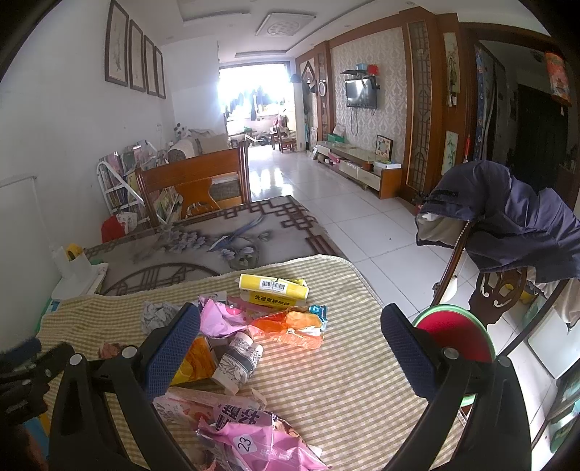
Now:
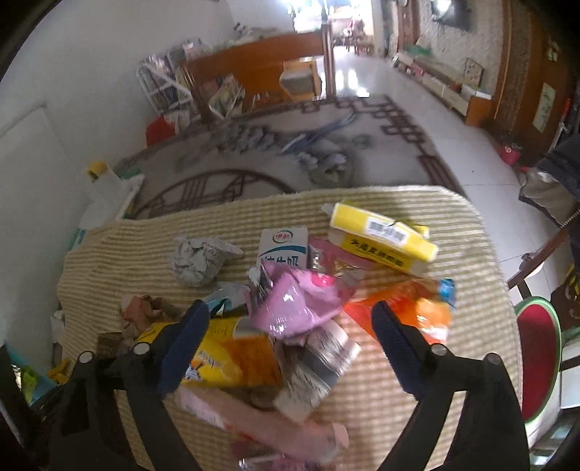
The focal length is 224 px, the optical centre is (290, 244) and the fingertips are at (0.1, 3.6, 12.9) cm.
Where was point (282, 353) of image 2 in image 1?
[214, 351]
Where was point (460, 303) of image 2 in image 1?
[338, 320]
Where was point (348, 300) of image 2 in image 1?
[251, 322]
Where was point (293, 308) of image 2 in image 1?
[215, 321]
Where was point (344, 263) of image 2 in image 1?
[252, 311]
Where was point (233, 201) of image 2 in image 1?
[179, 283]
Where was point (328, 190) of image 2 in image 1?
[241, 271]
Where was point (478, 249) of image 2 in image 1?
[351, 286]
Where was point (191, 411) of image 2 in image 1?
[160, 406]
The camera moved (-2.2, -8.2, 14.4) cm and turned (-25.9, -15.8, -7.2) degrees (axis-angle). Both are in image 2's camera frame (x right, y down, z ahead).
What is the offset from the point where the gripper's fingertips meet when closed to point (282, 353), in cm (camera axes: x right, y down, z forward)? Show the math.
In image 1: (214, 351)
Lens distortion: large, but it has little effect on this depth
Corrected for the turn = (214, 351) rotated by (25.9, 15.8, 7.2) degrees = (278, 235)
Parallax in y = 235 - 353 = -118 px
Pixels from centre = 235 - 244 = -9 px
Depth = (focal length · move down - pixels from centre · move ahead) / parallax = (224 · (-8.2) - (-9) · 14.4) / (-118) = (-1836.8 - (-129.6)) / (-118) = -1707.2 / (-118) = 14.5 cm
Right of the camera ≈ -0.6 cm
Down from the camera ≈ 7.8 cm
From the fingertips = (right, down, depth) - fingertips = (-0.6, 7.8, 14.5) - (0.1, 3.6, 12.9) = (-0.7, 4.2, 1.6) cm
Between the fingers? no
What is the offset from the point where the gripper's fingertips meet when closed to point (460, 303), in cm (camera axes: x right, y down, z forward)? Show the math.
In image 1: (338, 320)
Lens distortion: too large to triangulate
Depth by eye ≈ 19.1 cm
Right of the camera ≈ 19.1 cm
Down from the camera ≈ 6.6 cm
From the fingertips = (right, down, depth) - fingertips = (19.1, 6.6, 19.1) - (0.1, 3.6, 12.9) = (19.0, 3.0, 6.2) cm
Between the fingers? no
